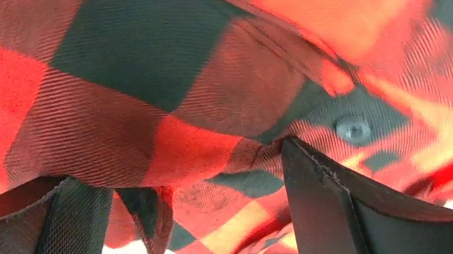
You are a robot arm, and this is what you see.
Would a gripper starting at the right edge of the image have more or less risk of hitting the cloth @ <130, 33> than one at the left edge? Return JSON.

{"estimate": "less"}

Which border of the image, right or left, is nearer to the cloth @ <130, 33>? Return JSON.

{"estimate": "left"}

